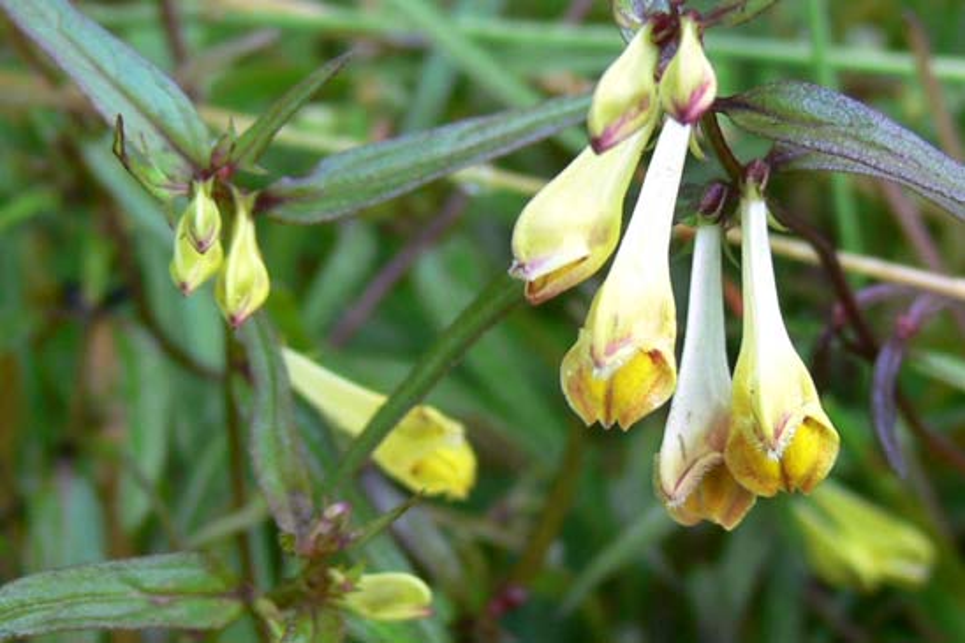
true length of the white flower tube at [699, 409] - 1.4 centimeters.
the green leaf at [414, 161] z-depth - 11.6 centimeters.
the green leaf at [414, 161] max extent - 1.8 centimeters.
